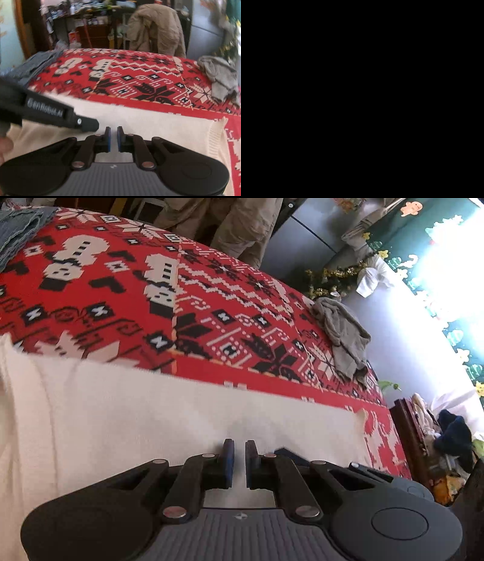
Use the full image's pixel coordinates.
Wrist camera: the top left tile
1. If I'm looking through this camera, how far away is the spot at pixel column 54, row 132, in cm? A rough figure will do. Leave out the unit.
16
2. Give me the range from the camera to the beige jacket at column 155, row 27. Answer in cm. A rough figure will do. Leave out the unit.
88
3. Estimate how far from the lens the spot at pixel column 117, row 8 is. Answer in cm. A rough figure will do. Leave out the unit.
117
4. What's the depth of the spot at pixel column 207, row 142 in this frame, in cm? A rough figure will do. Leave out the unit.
14
